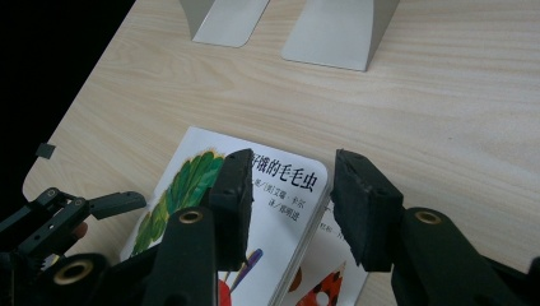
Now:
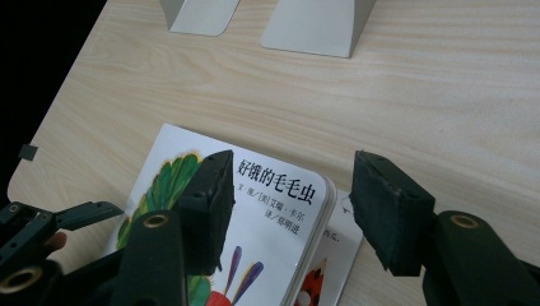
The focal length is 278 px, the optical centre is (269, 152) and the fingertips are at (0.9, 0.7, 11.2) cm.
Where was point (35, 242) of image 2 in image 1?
[67, 226]
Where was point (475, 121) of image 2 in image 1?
[480, 130]
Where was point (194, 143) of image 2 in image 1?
[213, 142]
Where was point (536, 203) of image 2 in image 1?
[536, 202]
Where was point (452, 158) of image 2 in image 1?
[460, 162]
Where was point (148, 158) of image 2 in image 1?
[172, 159]
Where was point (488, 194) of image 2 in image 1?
[492, 194]
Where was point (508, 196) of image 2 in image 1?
[510, 197]
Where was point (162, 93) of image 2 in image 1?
[184, 98]
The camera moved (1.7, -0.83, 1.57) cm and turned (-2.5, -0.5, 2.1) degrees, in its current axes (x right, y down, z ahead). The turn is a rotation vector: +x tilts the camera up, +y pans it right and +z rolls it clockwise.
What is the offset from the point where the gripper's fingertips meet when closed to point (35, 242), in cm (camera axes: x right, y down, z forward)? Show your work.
Match in image 1: (67, 226)
Lens distortion: small
Without the rotation = (67, 226) rotated by (2.5, 0.5, -2.1) degrees = (75, 220)
Parallax in x = 75 − 35 = 40 px
Pixels from centre = 75 − 269 = -194 px
Depth = (focal length × move right − pixels from centre × move ahead) / parallax = (278 × 1.7 − (-194) × 1.57) / 40 = (472.6 − (-304.58)) / 40 = 777.18 / 40 = 19.4 cm
Right of the camera ≈ -16.6 cm
Down from the camera ≈ 6.4 cm
From the fingertips = (right, down, depth) − fingertips = (-16.6, 6.4, 19.4) − (0.9, 0.7, 11.2) = (-17.5, 5.7, 8.2) cm
Between the fingers? no
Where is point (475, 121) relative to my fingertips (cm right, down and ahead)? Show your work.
Match in image 1: (480, 130)
Lens distortion: small
Without the rotation = (480, 130) rotated by (2.5, 0.5, -2.1) degrees = (484, 110)
Parallax in y = 110 − 121 = -11 px
Pixels from centre = 110 − 152 = -42 px
Depth = (focal length × move down − pixels from centre × move ahead) / parallax = (278 × (-0.83) − (-42) × 1.57) / (-11) = (-230.74 − (-65.94)) / (-11) = -164.8 / (-11) = 15.0 cm
Right of the camera ≈ 11.3 cm
Down from the camera ≈ -1.7 cm
From the fingertips = (right, down, depth) − fingertips = (11.3, -1.7, 15.0) − (0.9, 0.7, 11.2) = (10.4, -2.4, 3.8) cm
Between the fingers? no
